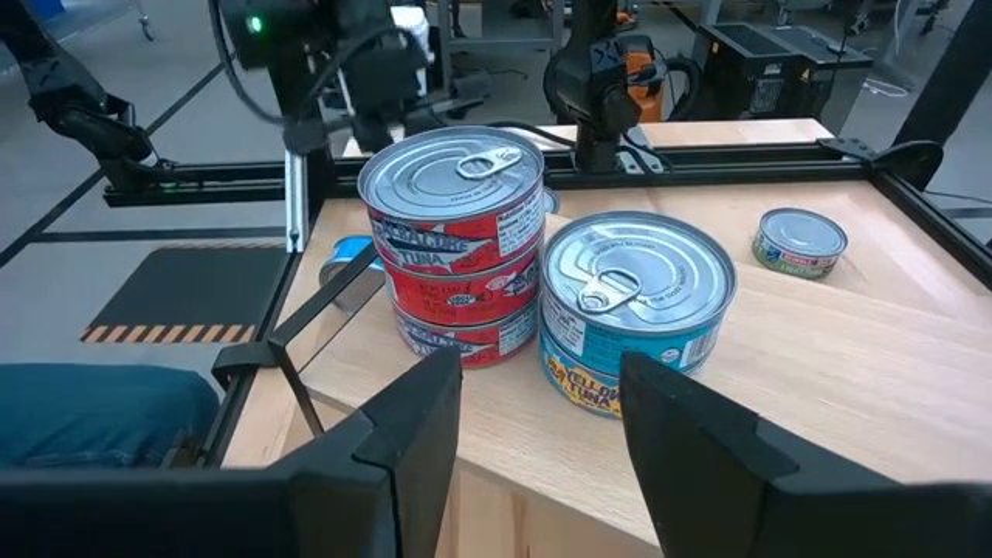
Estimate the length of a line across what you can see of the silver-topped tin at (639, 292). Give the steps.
Physical size ≈ 8.0 cm
Edge pixels: (544, 292), (733, 292)
Size in pixels = 733 - 544 = 189 px
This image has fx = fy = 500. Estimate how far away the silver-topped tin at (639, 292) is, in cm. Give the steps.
Depth = focal length * physical size / size in pixels = 500 * 8.0 / 189 = 21.2 cm
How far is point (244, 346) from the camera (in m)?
0.460
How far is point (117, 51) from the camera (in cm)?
371.0
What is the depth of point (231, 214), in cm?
211.4
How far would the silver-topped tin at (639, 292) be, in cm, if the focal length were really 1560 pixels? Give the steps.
Depth = focal length * physical size / size in pixels = 1560 * 8.0 / 189 = 66.0 cm
